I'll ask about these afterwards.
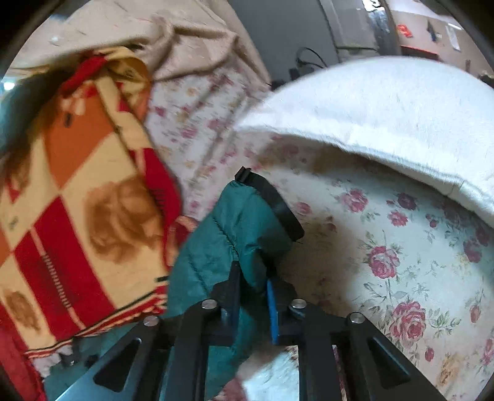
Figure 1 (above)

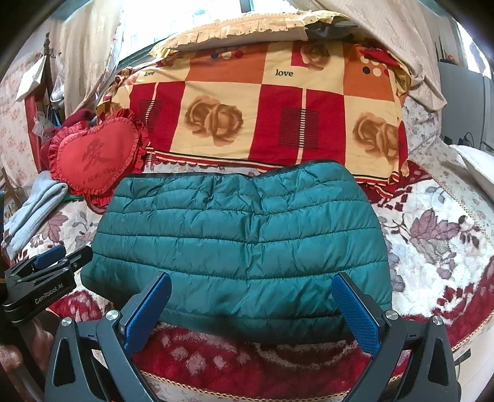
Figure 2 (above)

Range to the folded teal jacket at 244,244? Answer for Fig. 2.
It's 211 millimetres away.
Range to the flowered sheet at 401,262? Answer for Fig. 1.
I'd say 110 millimetres.
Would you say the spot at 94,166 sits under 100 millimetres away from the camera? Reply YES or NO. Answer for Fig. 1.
NO.
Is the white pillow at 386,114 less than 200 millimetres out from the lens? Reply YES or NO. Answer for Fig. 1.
YES.
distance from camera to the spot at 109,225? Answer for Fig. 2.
263 millimetres from the camera.
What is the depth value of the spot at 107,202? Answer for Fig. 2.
540 millimetres.
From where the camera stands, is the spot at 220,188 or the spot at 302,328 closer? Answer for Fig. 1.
That would be the spot at 302,328.
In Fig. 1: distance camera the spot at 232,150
The spot at 232,150 sits about 318 millimetres away.
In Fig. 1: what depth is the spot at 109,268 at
It's about 272 millimetres away.
